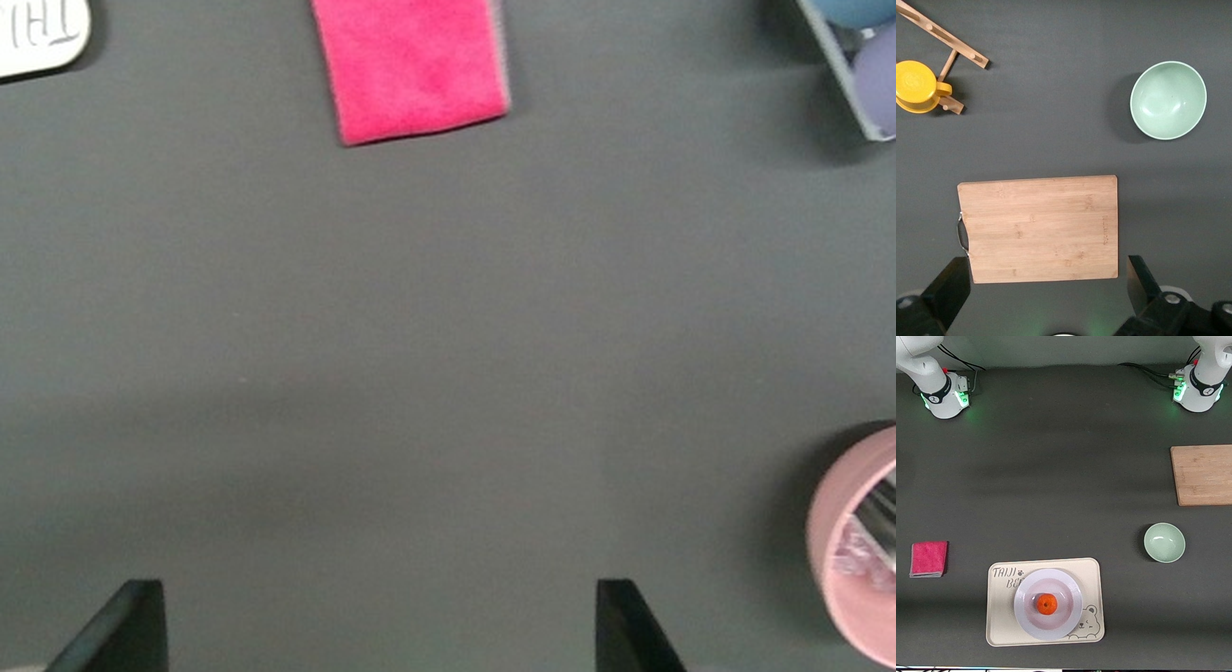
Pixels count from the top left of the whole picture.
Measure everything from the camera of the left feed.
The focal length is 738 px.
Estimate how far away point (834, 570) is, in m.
0.576
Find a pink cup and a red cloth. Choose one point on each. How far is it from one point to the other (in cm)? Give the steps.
Pink cup: pixel (889, 625), depth: about 56.4 cm
Red cloth: pixel (410, 35), depth: about 50.4 cm
Difference in the image plane: about 56.8 cm
Depth difference = 56.4 - 50.4 = 6.0 cm
Total distance = sqrt(difference in the image plane^2 + depth difference^2) = sqrt(56.8^2 + 6.0^2) = 57.1 cm
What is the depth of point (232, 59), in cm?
52.0
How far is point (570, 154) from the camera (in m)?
0.531
